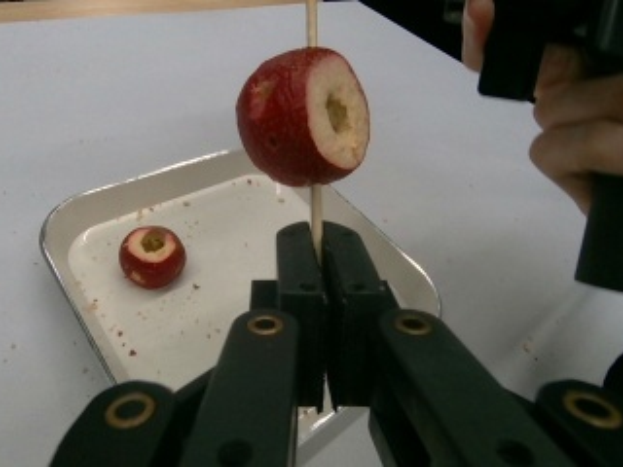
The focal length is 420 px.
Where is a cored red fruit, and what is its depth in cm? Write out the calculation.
Position in the image: (304, 117)
Edges: (282, 55), (324, 183)
Size in pixels = sqrt((324 - 282)^2 + (183 - 55)^2) = 135 px
True size ≈ 2.4 cm
Depth = focal length * true size / size in pixels = 420 * 2.4 / 135 = 7.5 cm
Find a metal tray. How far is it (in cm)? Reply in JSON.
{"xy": [57, 255], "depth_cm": 18.9}
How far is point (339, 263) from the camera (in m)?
0.08
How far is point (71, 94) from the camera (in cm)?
29.4
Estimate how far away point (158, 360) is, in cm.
17.1
